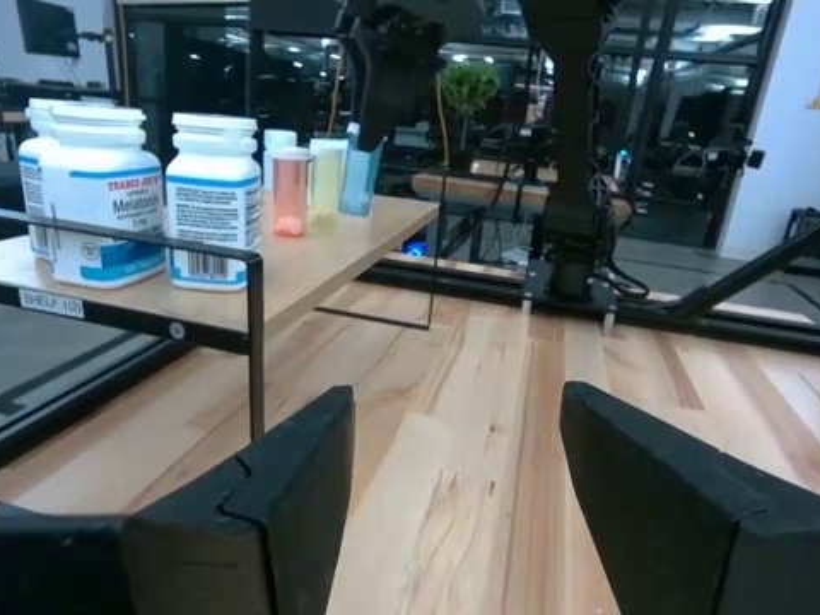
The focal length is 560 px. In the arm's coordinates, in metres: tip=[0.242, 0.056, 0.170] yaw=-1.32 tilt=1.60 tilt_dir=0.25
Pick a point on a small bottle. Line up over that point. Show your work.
Small bottle: pixel (292, 156)
Going straight down, the gripper lands: below the image
Error right in the image ≈ -0.093 m
Error up in the image ≈ 0.302 m
Image right, in the arm's axes = (cos(yaw), sin(yaw)) = (cos(-1.32), sin(-1.32)) = (0.248, -0.969)
Image up, in the arm's axes = (-sin(yaw), cos(yaw)) = (0.969, 0.248)
Move = error right · image right + error up · image up = -0.093 · (0.248, -0.969) + 0.302 · (0.969, 0.248) = (0.270, 0.165) m
Goal = tip + move = (0.242, 0.056) + (0.270, 0.165) = (0.512, 0.221) m
Distance to move = √(0.270² + 0.165²) = 0.316 m
Already lined up (within 0.02 m)? 0.316 ≥ 0.02, so no
